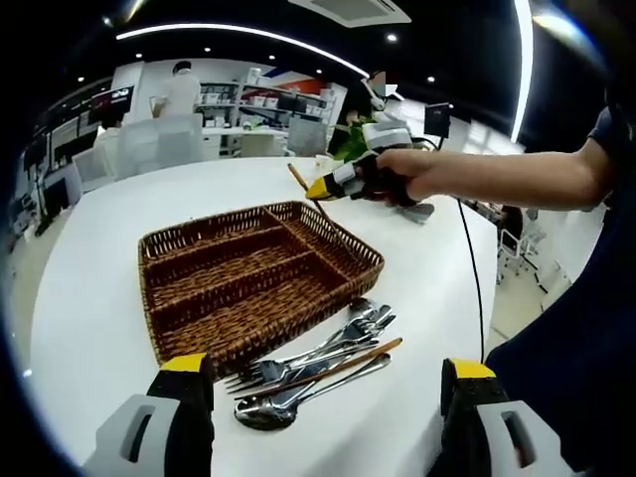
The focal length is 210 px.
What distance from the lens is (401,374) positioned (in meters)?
0.234

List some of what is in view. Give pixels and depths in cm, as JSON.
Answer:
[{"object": "wicker basket", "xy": [253, 274], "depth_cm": 25.9}]

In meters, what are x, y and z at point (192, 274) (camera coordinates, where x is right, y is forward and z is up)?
(-0.208, 0.268, -0.027)

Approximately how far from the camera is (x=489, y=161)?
0.594ft

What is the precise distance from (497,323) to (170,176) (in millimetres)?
2611

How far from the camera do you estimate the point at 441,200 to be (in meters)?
1.293

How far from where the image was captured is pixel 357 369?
22.8 cm

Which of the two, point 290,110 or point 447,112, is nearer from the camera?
point 447,112

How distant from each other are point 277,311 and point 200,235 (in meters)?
0.208

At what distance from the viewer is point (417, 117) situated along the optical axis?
4079 millimetres

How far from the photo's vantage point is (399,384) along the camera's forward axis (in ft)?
0.724

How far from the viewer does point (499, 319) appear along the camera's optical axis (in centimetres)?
154.6

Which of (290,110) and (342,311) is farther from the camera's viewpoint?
(290,110)

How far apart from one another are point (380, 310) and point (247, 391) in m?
0.227

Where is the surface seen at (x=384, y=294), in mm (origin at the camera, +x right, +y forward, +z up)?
(96, 357, -66)

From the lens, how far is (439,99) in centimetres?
348.8

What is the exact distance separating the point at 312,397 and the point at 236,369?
0.285 ft

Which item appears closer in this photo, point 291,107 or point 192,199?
point 192,199
